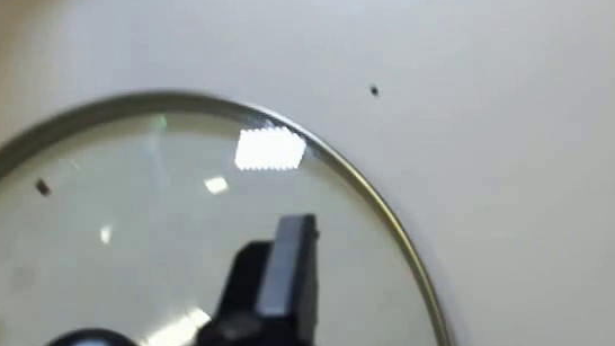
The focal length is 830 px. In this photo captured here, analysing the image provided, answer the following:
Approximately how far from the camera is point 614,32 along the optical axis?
0.28 m

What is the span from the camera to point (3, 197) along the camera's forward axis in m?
0.36

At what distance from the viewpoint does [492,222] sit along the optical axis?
0.28 metres

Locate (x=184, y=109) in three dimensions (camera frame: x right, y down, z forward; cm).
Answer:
(-4.9, -2.6, 33.8)

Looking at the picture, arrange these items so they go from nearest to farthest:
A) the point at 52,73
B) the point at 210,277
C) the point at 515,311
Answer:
the point at 515,311, the point at 210,277, the point at 52,73

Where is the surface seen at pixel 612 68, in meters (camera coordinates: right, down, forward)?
(0.107, -0.037, 0.281)

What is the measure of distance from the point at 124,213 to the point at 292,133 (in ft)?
0.25

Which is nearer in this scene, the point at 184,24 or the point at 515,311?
the point at 515,311

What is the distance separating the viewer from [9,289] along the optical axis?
351mm

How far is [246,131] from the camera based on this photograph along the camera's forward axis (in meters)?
0.33

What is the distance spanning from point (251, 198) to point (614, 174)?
134 millimetres

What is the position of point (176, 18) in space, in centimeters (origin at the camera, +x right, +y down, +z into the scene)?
(-5.5, -6.6, 35.5)

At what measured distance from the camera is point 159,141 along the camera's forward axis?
0.34 m

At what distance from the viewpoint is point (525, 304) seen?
0.28m

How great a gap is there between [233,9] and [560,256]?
16.7cm

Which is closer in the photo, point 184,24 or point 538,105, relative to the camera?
point 538,105

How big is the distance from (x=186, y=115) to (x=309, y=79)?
0.05 metres

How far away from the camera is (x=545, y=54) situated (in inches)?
11.45

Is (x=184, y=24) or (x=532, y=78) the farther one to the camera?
(x=184, y=24)

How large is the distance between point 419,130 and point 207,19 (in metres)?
0.11

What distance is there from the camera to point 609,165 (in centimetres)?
27.5

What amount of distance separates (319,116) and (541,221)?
3.70 inches

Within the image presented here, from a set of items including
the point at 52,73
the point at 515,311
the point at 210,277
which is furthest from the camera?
the point at 52,73
